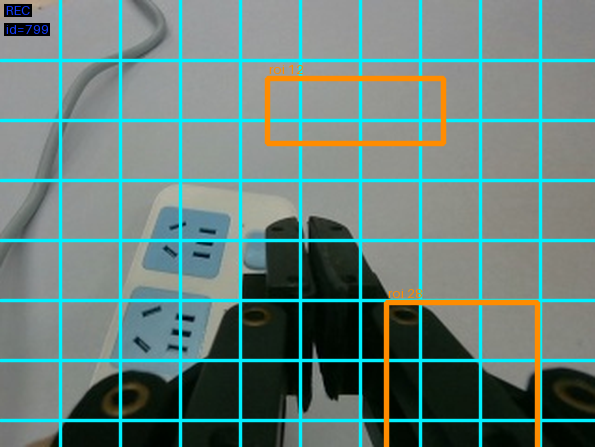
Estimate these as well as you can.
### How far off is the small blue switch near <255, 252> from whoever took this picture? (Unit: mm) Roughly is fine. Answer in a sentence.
Looking through the camera, the small blue switch near <255, 252> is about 181 mm away.

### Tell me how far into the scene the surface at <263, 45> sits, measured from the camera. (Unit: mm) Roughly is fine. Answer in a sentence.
The surface at <263, 45> appears at a camera distance of 310 mm.

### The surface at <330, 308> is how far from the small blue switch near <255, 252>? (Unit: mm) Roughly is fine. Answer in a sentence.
The straight-line distance between the small blue switch near <255, 252> and the surface at <330, 308> is 105 mm.

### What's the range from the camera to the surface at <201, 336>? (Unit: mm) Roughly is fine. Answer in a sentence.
Along the camera's viewing axis, the surface at <201, 336> is 161 mm out.

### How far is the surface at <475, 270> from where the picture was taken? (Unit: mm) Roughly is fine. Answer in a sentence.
The distance from the camera to the surface at <475, 270> is 221 mm.

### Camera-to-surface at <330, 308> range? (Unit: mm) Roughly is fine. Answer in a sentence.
The surface at <330, 308> lies at roughly 80 mm from the camera.

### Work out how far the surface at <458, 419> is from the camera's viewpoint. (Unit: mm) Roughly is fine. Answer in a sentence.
The z-distance from the camera to the surface at <458, 419> is 50 mm.

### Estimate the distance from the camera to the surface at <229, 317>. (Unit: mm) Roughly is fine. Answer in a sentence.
From the lens, the surface at <229, 317> is about 71 mm away.

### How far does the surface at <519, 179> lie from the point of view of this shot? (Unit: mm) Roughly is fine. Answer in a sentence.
The depth of the surface at <519, 179> is 258 mm.

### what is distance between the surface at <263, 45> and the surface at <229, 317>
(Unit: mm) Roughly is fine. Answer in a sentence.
From the surface at <263, 45> to the surface at <229, 317> it is 285 mm.

